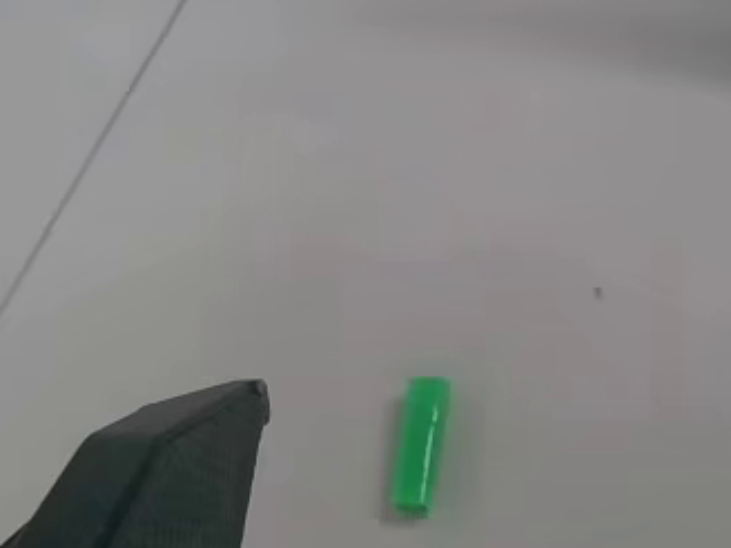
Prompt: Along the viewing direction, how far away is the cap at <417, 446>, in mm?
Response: 200 mm.

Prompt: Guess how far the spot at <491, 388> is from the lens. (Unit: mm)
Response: 210 mm.

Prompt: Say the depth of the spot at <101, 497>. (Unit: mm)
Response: 70 mm.

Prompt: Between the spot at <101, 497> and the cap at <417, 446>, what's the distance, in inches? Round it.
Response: 5 in.

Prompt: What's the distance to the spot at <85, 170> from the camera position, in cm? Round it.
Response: 28 cm.

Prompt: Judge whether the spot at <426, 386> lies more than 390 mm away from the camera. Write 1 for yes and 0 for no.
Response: 0

